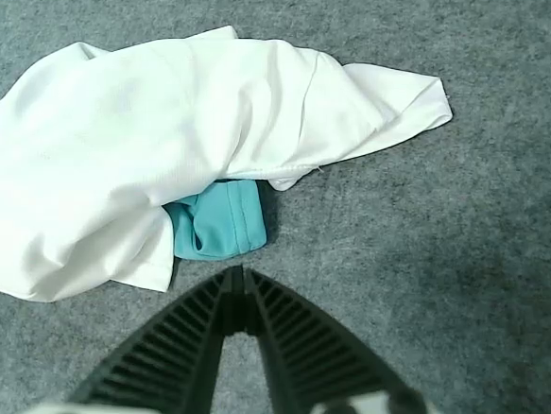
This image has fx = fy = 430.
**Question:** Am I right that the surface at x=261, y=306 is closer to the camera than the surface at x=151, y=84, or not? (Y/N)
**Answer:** Y

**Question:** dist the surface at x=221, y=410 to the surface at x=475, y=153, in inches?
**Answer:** 8.0

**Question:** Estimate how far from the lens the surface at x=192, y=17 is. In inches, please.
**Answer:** 12.9

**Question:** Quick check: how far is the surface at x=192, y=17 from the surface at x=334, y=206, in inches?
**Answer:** 7.5

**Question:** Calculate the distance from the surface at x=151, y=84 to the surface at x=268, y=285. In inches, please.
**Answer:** 7.2

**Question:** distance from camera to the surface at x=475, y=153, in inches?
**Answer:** 9.6

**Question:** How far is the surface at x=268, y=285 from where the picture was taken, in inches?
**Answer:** 4.8

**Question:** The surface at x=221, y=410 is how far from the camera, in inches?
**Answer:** 9.3

